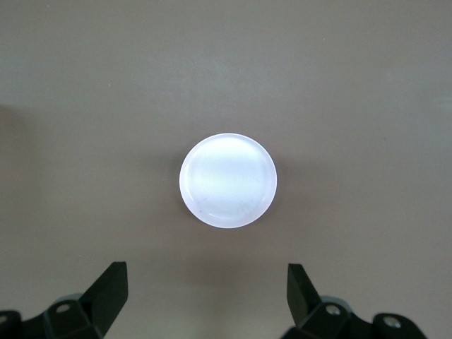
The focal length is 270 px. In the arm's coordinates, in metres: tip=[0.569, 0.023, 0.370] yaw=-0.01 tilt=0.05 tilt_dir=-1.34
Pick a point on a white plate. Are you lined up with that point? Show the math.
White plate: at (228, 171)
Where the gripper would land: (217, 170)
Gap right in the picture ~ 0.020 m
Gap up in the picture ~ -0.003 m
Picture right, in the arm's axes = (cos(yaw), sin(yaw)) = (cos(-0.01), sin(-0.01)) = (1.000, -0.010)
Picture up, in the arm's axes = (-sin(yaw), cos(yaw)) = (0.010, 1.000)
Move = gap right * picture right + gap up * picture up = 0.020 * (1.000, -0.010) + (-0.003) * (0.010, 1.000) = (0.020, -0.003) m
New position = tip + move = (0.569, 0.023) + (0.020, -0.003) = (0.589, 0.020) m
Distance to move = sqrt(0.020**2 + (-0.003)**2) = 0.02022 m
Lined up (within 0.02 m)? 0.02022 >= 0.02, so no
